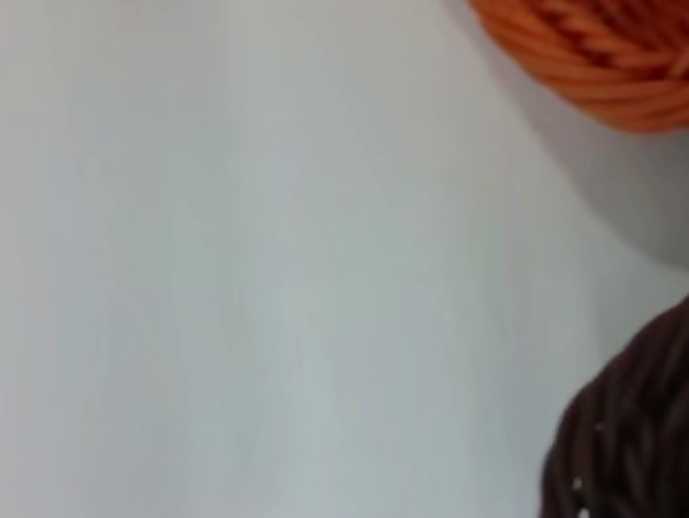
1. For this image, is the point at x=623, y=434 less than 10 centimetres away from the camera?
no
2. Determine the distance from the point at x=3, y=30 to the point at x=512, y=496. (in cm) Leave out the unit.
17.3
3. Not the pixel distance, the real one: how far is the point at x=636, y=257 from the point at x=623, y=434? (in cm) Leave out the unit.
11.2
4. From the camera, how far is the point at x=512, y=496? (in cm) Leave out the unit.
29.2
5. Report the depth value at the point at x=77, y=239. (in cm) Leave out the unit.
31.1
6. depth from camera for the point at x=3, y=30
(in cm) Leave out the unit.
32.5
